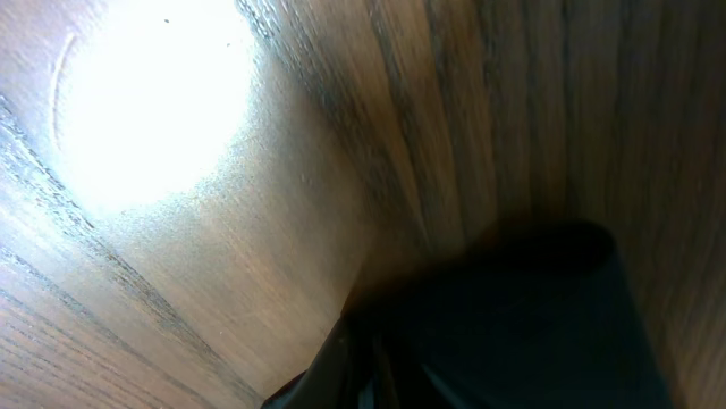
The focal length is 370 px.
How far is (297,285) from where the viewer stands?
8.6 centimetres

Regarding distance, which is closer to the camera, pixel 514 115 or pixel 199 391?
pixel 514 115

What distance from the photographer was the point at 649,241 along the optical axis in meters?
0.081

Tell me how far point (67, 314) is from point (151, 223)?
0.042m

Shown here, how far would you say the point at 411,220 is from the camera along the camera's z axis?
0.075 metres

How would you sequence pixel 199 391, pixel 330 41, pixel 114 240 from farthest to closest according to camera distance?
pixel 199 391 > pixel 114 240 > pixel 330 41

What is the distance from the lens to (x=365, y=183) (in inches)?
2.74

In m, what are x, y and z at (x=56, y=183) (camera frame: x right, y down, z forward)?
(-0.058, -0.004, 0.068)

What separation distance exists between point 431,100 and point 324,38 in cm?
1.9

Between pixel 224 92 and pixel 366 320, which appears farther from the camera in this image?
pixel 366 320

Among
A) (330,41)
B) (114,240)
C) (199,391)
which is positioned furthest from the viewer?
(199,391)

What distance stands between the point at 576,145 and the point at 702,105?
0.021 metres

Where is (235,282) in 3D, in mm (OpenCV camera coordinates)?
(-30, 18, 85)

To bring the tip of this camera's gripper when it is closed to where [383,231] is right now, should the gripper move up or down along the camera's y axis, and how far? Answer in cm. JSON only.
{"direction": "up", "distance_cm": 2.8}

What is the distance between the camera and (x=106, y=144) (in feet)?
0.207

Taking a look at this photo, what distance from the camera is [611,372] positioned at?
106mm

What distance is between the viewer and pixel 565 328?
0.302ft

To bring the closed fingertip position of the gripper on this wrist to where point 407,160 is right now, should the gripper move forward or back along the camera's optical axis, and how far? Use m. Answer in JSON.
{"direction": "back", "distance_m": 0.028}

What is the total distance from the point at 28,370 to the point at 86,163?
83 mm

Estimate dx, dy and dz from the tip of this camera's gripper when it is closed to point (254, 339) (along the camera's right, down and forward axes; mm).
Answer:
(-29, 2, 4)

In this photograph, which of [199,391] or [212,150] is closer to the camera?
[212,150]

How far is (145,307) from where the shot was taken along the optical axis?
9.0cm

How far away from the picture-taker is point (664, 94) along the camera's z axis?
0.199 feet

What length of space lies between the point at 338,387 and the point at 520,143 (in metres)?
0.052

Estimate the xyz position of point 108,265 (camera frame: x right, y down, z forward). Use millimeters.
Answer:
(-57, 13, 81)

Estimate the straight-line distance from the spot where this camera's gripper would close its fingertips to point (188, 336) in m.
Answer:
0.046
